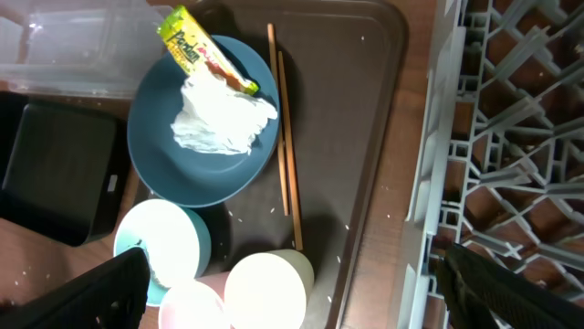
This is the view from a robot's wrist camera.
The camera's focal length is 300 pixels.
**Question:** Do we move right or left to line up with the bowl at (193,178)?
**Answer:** left

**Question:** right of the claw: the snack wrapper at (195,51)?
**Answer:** no

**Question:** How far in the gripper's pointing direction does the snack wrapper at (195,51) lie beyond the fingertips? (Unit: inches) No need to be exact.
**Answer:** 12 in

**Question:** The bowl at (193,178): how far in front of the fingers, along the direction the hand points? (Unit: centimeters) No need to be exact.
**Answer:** 26 cm

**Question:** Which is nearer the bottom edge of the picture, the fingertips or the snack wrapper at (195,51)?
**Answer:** the fingertips

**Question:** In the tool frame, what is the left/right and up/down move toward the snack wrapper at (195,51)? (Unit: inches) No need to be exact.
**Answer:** 4 in to the left and 2 in up

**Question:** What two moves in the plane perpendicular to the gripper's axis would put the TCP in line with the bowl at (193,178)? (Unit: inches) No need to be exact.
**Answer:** 5 in to the left and 4 in down

